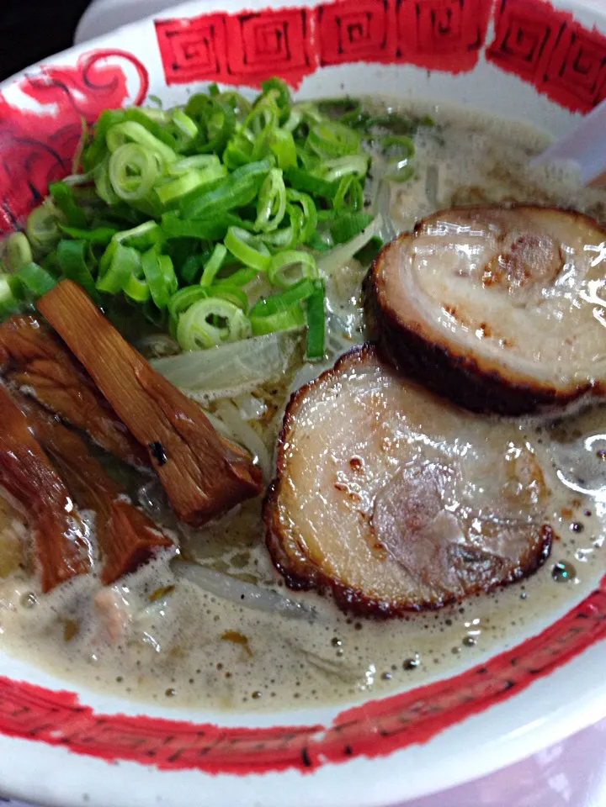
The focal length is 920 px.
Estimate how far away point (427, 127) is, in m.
0.29
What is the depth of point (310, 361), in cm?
24.4
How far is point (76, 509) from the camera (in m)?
0.22
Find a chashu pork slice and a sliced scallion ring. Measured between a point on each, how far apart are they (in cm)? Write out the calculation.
Chashu pork slice: at (401, 494), depth ≈ 21.3 cm
Sliced scallion ring: at (211, 324), depth ≈ 23.4 cm
Offset across the image ≈ 6.2 cm
Depth offset = 23.4 − 21.3 = 2.1 cm
Distance = √(offset across the image² + depth offset²) = √(6.2² + 2.1²) = 6.5 cm
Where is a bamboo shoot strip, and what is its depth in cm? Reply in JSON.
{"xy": [154, 413], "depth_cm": 21.7}
